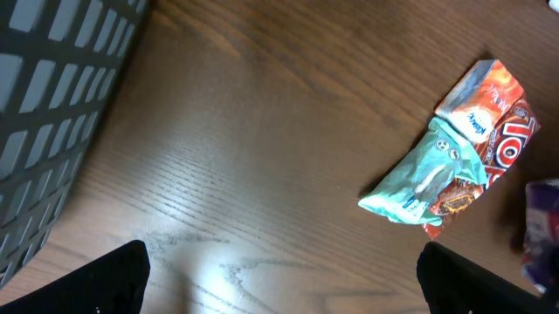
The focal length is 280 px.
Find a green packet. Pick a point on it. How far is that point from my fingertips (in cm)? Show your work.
Where the fingertips would meet: pixel (278, 257), depth ≈ 9.5 cm
Green packet: pixel (443, 160), depth ≈ 28.1 cm
Ahead = object depth - fingertip depth = 28.1 - 9.5 = 18.6 cm
Right of the fingertips ≈ 16.3 cm
Down from the fingertips ≈ -3.1 cm
Distance = √(ahead² + right² + down²) = √(18.6² + 16.3² + (-3.1)²) = 24.9 cm
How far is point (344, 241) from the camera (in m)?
0.328
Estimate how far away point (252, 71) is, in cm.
27.7
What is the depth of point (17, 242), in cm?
19.7
